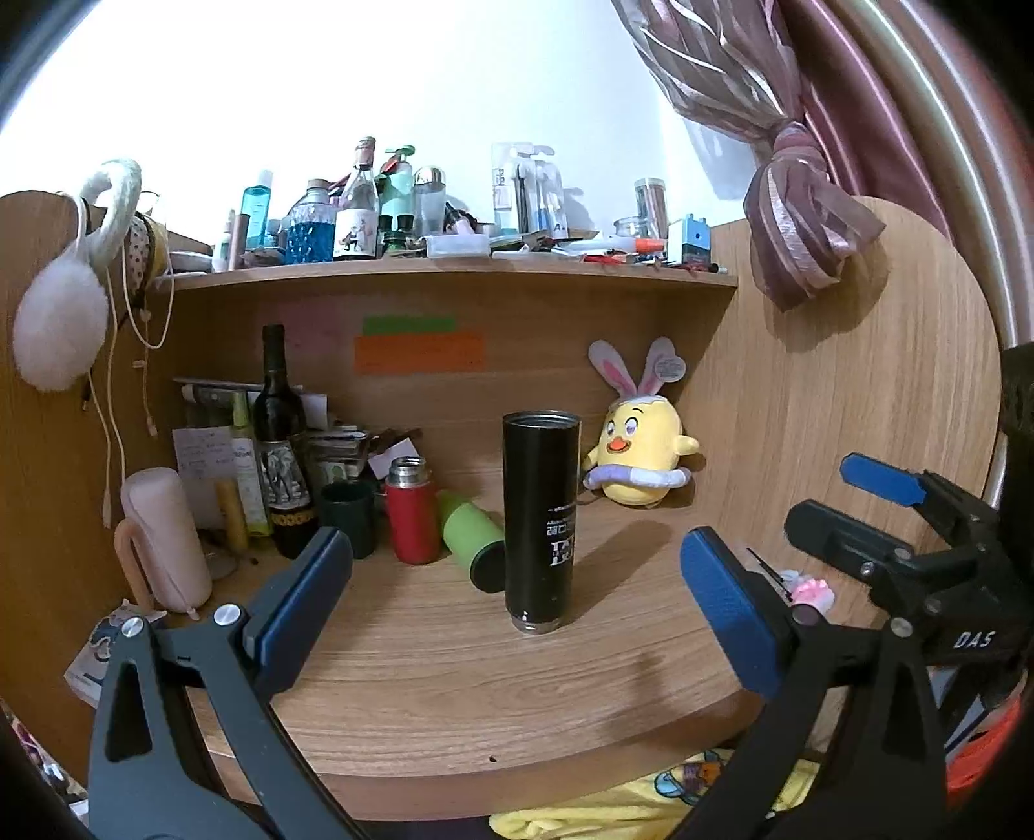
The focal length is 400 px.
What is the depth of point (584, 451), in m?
0.723
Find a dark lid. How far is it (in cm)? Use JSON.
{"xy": [490, 561], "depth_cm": 40.4}
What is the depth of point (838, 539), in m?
0.098
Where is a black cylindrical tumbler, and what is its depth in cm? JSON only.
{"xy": [540, 441], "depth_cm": 29.8}
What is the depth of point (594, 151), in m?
0.619
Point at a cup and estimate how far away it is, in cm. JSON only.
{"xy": [346, 503], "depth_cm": 43.4}
